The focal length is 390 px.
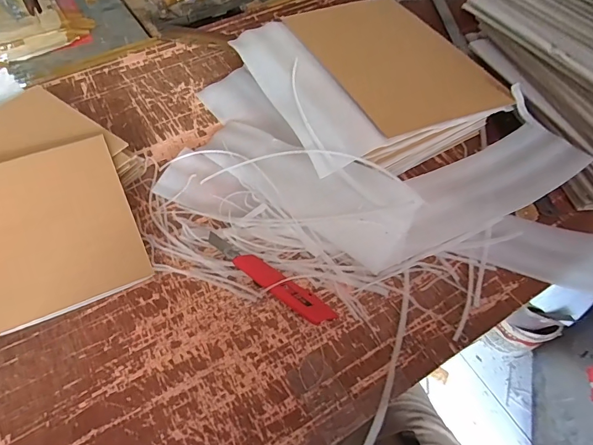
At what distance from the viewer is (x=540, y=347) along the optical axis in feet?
4.39

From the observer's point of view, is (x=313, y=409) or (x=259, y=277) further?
(x=259, y=277)

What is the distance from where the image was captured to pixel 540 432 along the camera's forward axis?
4.007ft

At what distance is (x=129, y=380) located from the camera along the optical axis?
1.345ft

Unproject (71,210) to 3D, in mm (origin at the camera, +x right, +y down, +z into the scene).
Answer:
(-317, -18, 519)

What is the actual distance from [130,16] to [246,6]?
0.922 ft

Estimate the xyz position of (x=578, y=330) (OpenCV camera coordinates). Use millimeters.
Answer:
(768, 294, 1166)

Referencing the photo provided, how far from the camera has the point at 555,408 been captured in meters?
1.20

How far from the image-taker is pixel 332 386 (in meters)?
0.42

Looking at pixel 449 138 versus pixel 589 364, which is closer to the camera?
pixel 449 138

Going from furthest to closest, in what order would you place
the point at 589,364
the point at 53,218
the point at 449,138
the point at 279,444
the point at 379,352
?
the point at 589,364 > the point at 449,138 > the point at 53,218 > the point at 379,352 > the point at 279,444

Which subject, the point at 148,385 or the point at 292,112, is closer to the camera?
the point at 148,385

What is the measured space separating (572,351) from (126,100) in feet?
4.41

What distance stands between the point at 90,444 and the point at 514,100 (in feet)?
2.28

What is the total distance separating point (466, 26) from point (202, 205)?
27.09 inches

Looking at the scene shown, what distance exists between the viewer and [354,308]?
1.547 feet

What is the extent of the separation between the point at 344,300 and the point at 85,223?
0.37 metres

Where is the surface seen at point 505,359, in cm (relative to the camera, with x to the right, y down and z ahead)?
(67.5, 44.3, 137.0)

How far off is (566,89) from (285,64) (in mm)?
391

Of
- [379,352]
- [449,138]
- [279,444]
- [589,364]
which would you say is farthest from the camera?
[589,364]

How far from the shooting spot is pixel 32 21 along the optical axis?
83.7 centimetres

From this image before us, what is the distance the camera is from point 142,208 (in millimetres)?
531

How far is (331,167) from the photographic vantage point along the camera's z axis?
495 mm
